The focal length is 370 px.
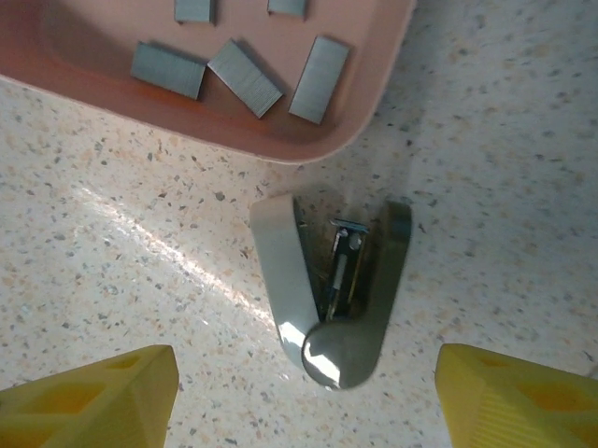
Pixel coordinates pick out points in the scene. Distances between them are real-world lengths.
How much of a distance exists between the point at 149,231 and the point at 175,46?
0.070 meters

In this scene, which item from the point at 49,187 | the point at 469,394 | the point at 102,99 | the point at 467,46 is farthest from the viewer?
the point at 49,187

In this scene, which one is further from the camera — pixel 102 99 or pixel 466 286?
pixel 466 286

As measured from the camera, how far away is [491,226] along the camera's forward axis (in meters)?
0.136

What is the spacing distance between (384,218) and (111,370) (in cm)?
8.6

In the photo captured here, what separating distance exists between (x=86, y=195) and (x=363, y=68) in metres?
0.116

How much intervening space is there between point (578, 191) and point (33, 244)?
0.215m

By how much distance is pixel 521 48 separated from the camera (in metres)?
0.124

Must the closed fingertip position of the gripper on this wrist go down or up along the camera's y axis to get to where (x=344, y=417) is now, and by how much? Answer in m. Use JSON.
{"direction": "down", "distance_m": 0.047}

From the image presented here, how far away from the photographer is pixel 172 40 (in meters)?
0.129

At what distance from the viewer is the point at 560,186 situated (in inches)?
5.19

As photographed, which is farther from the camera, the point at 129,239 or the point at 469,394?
the point at 129,239

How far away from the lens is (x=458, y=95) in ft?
0.421

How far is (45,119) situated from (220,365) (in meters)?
0.121

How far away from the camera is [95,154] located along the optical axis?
0.141 m

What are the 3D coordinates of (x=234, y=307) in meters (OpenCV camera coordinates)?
(-0.027, 0.033, 0.150)

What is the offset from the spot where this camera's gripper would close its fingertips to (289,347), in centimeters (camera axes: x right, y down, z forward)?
(-0.5, 0.7, 3.4)

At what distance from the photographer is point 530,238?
0.136 m

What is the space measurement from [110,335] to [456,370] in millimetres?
140

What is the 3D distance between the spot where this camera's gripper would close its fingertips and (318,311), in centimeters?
3.1

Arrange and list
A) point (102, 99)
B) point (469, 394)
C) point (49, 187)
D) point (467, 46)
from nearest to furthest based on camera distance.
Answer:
point (469, 394) < point (102, 99) < point (467, 46) < point (49, 187)

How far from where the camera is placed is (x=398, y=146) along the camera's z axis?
0.133 metres

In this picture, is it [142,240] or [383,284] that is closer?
[383,284]

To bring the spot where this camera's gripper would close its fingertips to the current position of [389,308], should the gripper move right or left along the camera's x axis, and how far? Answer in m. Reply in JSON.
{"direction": "right", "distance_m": 0.027}

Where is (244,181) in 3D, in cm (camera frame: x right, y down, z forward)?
(-2.1, -1.8, 14.0)

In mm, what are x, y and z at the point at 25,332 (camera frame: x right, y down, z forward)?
(-121, 46, 159)

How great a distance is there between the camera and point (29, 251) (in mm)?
151
